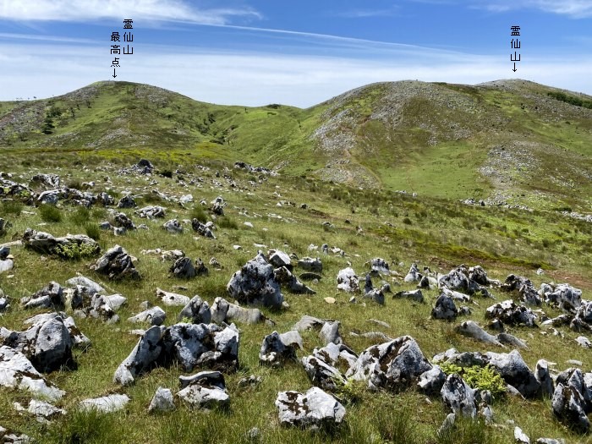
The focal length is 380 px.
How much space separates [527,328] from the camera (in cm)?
1519

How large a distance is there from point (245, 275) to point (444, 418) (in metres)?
7.45

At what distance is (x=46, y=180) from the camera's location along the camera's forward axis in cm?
2802

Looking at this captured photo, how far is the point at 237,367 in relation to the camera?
24.7 feet

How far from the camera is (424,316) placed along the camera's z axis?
565 inches

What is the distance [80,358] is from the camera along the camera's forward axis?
23.5 feet

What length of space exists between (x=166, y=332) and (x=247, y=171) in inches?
2254

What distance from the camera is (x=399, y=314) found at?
1398 centimetres

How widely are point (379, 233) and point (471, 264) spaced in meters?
8.13

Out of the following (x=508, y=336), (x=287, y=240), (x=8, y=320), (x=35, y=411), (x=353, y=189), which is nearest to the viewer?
(x=35, y=411)

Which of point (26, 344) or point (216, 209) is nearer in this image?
point (26, 344)

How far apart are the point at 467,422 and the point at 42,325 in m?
7.58

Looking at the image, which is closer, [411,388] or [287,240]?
[411,388]

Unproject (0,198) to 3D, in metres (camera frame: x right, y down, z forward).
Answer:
(-15.31, -1.23, 19.66)

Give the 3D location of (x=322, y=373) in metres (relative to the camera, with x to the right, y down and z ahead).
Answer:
(0.52, 2.93, 7.35)

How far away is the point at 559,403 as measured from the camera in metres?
7.69

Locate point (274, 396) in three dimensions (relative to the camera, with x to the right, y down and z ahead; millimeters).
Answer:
(-384, 3103, 6758)

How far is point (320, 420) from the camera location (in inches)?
226

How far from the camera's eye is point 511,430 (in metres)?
6.79

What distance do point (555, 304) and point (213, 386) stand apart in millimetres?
20108

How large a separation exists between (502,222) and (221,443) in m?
59.4

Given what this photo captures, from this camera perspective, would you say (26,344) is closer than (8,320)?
Yes

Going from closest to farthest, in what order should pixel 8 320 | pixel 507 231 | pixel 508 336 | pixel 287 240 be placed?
pixel 8 320 < pixel 508 336 < pixel 287 240 < pixel 507 231
